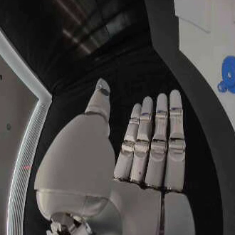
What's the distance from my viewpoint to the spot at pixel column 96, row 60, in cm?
109.3cm, roughly.
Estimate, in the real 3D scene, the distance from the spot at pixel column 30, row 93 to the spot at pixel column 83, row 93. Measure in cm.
The distance is about 91.3cm.
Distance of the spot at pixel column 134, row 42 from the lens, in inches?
Estimated at 36.6in.
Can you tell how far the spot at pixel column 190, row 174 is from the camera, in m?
I'd estimate 0.386m.
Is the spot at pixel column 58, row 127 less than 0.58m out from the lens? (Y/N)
N.
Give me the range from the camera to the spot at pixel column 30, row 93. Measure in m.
Approximately 1.078m.
